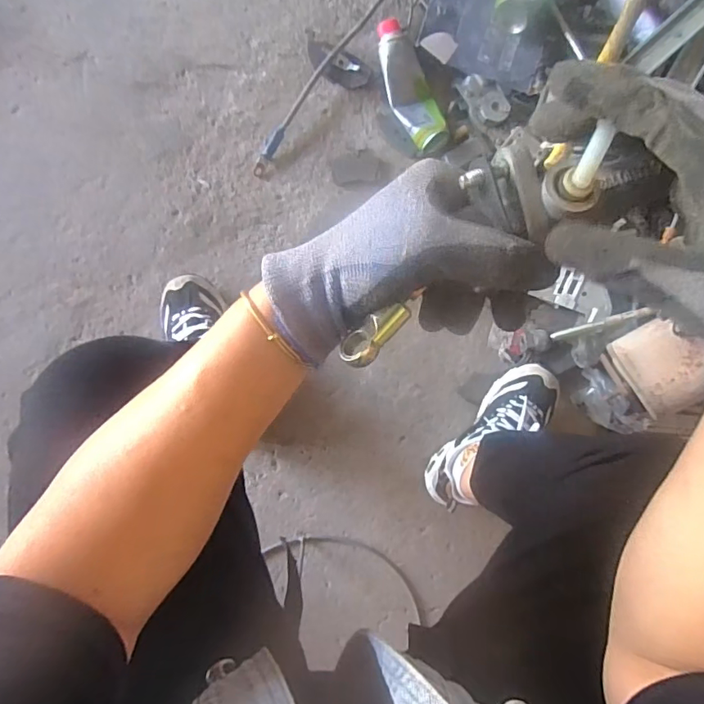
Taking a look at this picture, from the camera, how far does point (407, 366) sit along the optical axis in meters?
0.816

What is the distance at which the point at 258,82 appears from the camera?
781 millimetres

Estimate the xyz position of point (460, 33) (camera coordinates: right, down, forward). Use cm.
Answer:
(16.5, -48.4, 73.6)

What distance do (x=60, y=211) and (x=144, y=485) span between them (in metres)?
0.694

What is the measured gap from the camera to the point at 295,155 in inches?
31.00

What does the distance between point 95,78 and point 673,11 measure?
0.866 metres

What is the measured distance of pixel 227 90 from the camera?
0.780 metres

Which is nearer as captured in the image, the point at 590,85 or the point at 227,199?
the point at 590,85

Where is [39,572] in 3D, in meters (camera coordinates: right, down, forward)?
(-0.138, 0.097, 0.231)

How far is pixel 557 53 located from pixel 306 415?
2.230 feet

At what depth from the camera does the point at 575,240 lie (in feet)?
0.651

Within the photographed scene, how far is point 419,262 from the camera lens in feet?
0.696

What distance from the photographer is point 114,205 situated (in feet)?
2.547

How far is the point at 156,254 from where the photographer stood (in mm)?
785

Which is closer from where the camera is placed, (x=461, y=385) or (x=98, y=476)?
(x=98, y=476)

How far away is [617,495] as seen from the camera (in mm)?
375

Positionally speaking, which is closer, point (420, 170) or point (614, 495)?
point (420, 170)

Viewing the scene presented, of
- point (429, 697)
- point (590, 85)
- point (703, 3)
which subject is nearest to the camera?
point (590, 85)

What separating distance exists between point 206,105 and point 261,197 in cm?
16.5

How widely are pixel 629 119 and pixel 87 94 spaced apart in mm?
829

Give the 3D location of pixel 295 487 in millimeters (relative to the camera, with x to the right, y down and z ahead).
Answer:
(-89, 218, 820)

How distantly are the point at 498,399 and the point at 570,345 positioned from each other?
0.158 m

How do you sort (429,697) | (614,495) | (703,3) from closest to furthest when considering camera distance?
(429,697)
(614,495)
(703,3)
